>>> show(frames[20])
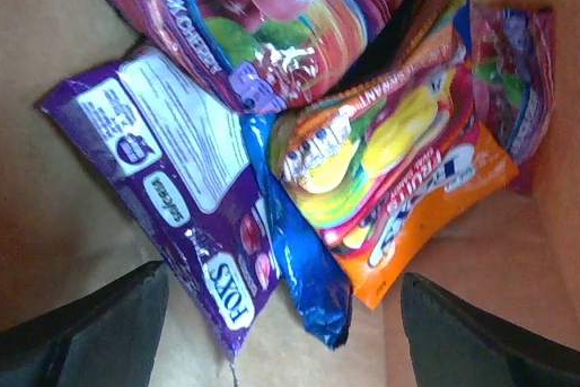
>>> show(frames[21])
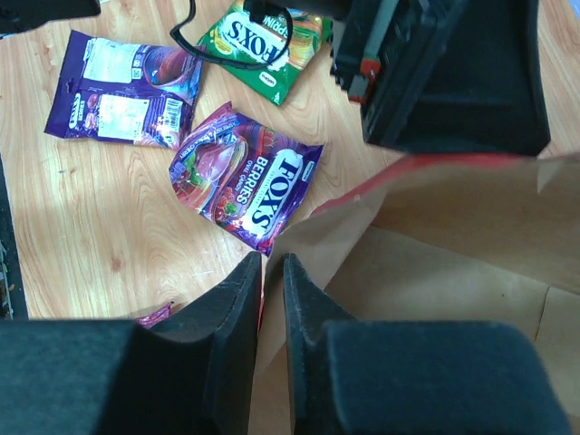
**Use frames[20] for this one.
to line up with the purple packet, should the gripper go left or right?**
left

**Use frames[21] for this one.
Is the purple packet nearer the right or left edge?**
left

